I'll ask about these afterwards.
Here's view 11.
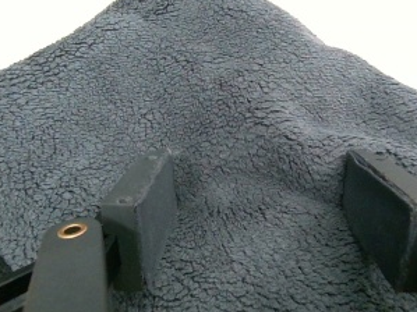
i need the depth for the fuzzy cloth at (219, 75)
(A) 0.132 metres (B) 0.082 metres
A
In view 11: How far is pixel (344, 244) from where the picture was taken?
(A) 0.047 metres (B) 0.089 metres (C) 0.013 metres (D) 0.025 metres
B
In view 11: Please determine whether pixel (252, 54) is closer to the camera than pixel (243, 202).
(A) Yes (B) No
B
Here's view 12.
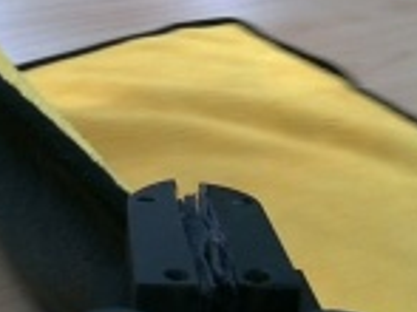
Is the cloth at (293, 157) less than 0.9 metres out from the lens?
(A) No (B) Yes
B
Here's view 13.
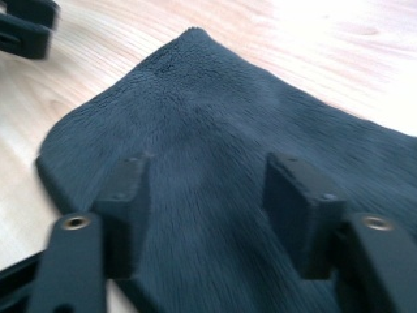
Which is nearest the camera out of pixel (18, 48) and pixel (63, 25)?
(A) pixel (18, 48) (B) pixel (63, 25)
A
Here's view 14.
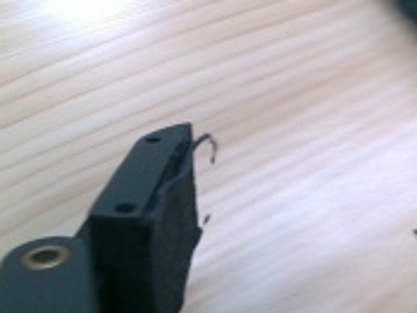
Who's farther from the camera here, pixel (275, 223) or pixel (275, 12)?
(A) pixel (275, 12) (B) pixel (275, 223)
A
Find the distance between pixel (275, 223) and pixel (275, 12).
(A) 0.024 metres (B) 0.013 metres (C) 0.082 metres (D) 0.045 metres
C
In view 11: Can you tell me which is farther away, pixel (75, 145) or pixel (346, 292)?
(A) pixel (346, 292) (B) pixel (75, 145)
B
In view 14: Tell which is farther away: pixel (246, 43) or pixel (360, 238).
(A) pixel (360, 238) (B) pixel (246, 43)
B
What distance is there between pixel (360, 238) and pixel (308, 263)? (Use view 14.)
0.017 metres
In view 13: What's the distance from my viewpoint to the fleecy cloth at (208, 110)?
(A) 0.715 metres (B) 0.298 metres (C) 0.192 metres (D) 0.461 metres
C
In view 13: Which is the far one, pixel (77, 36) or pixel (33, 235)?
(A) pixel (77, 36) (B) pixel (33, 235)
A
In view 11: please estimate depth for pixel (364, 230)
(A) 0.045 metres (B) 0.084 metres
B
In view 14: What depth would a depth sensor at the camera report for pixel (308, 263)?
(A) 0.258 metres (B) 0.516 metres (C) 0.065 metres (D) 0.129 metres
D
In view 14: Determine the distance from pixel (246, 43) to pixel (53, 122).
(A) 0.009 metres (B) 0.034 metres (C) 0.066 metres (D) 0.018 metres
C
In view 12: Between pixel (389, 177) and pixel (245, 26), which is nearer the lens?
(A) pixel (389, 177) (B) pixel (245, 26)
A
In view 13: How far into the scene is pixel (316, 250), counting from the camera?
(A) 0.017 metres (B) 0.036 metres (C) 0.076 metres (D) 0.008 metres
C
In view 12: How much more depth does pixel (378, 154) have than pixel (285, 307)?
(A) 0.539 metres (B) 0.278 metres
B
